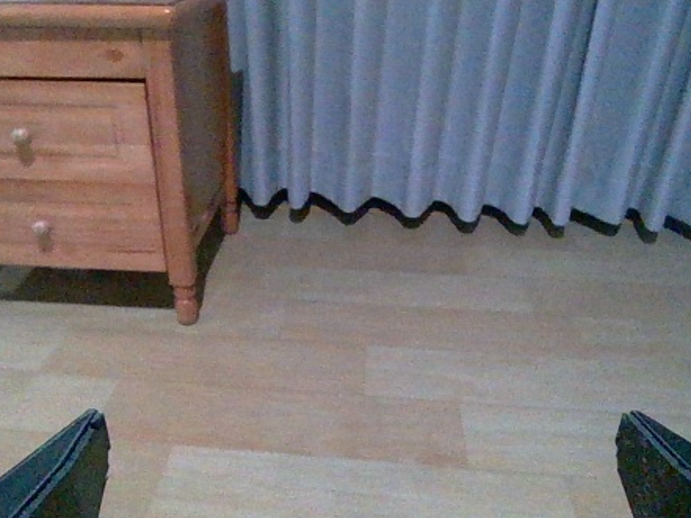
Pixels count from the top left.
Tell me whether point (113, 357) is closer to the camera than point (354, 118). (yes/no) yes
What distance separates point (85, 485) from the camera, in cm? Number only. 8.7
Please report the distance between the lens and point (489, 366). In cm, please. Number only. 99.2
